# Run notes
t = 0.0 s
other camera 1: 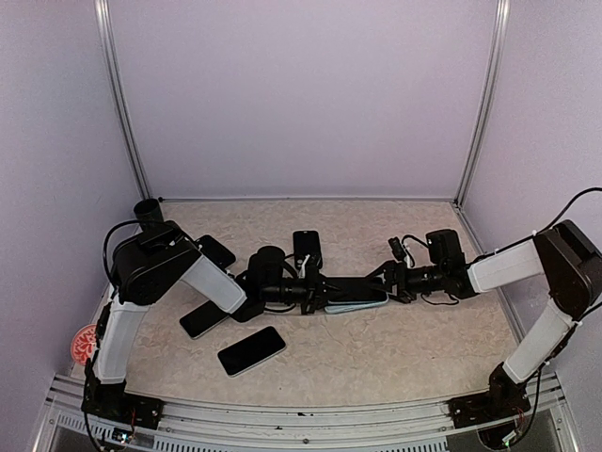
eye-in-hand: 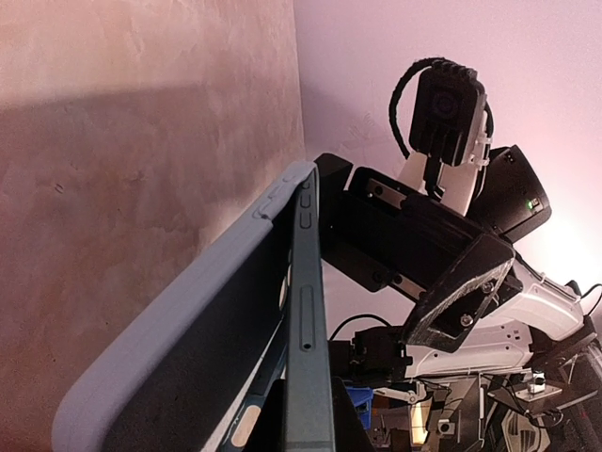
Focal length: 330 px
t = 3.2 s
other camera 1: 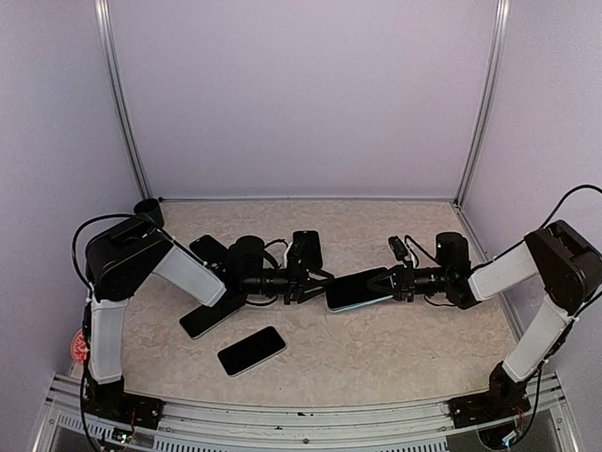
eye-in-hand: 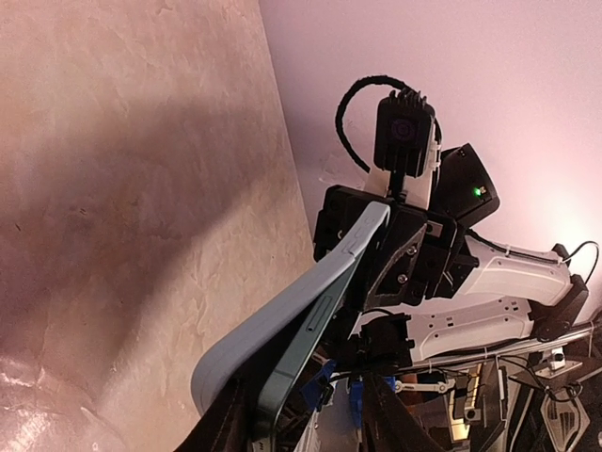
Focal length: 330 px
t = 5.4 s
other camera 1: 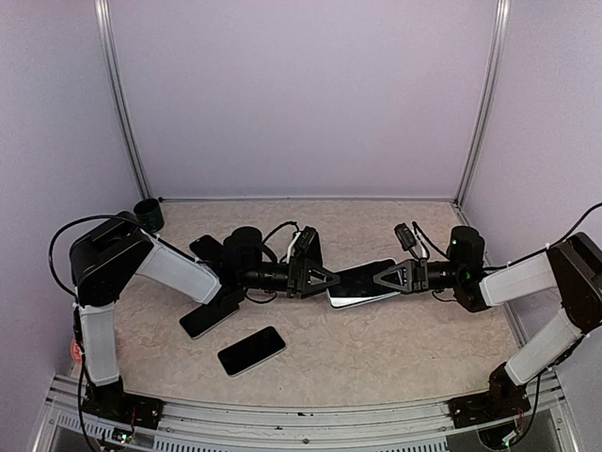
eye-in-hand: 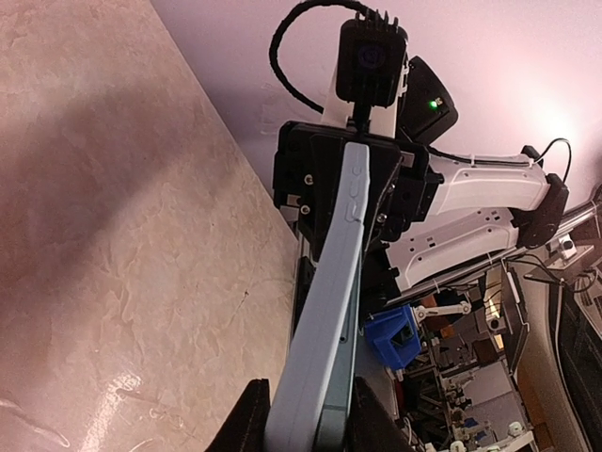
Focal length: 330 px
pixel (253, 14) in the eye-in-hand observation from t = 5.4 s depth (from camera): 48.5 centimetres
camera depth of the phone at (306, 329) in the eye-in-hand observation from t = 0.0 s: 6.2 centimetres
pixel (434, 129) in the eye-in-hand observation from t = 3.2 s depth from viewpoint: 20.2 centimetres
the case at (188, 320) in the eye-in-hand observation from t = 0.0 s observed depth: 6.3 centimetres
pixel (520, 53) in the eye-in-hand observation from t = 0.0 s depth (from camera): 44.3 centimetres
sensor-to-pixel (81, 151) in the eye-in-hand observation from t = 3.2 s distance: 13.2 centimetres
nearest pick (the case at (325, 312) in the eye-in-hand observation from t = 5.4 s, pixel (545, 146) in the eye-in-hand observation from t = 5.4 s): the case at (325, 312) in the eye-in-hand observation from t = 5.4 s
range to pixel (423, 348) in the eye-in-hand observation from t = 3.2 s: 45.4 centimetres
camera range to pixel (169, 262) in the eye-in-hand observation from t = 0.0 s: 14.3 centimetres
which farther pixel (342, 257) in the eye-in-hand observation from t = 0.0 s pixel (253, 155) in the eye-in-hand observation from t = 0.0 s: pixel (253, 155) in the eye-in-hand observation from t = 0.0 s
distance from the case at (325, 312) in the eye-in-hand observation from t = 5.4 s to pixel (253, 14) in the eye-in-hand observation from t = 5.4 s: 56.2 centimetres
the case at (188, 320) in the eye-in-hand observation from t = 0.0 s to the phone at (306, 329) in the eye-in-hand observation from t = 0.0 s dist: 2.4 centimetres
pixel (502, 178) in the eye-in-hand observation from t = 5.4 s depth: 35.2 centimetres
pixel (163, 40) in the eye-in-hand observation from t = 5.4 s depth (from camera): 41.1 centimetres
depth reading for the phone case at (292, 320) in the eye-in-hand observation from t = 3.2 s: 10.6 centimetres
